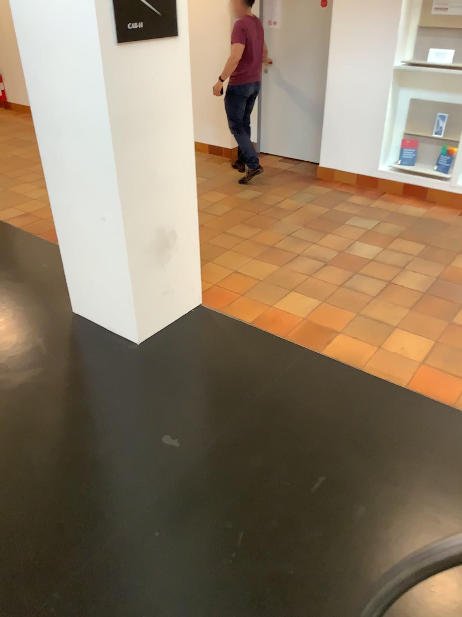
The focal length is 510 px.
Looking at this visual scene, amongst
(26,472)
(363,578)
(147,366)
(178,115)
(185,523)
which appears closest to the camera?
(363,578)

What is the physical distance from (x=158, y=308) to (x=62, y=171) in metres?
0.94

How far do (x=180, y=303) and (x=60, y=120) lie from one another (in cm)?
128

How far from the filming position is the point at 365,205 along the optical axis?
4.96 meters

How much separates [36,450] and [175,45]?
206 centimetres

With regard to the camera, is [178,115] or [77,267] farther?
[77,267]

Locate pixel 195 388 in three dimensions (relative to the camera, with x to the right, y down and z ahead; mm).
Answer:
(-187, 459, 2723)

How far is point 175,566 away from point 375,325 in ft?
6.26

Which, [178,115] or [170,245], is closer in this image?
[178,115]

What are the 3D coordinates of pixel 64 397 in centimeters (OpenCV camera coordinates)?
(-86, 50, 265)

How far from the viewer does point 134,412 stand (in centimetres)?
257

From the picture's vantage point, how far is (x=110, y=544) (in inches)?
76.6

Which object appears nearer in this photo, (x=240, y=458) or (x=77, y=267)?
(x=240, y=458)

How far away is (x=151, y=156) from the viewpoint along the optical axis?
8.61ft

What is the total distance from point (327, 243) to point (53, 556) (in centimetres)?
307

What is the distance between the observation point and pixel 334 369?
284cm

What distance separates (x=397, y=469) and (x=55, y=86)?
2.39 m

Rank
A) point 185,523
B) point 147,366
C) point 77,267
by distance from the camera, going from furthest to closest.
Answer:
point 77,267 > point 147,366 > point 185,523

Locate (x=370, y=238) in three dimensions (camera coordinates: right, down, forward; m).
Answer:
(1.18, -0.53, 4.28)

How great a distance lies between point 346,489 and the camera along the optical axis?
7.09 ft

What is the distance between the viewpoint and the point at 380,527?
2.00 meters

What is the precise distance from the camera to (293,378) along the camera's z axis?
9.12 feet

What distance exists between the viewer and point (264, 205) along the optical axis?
494 cm
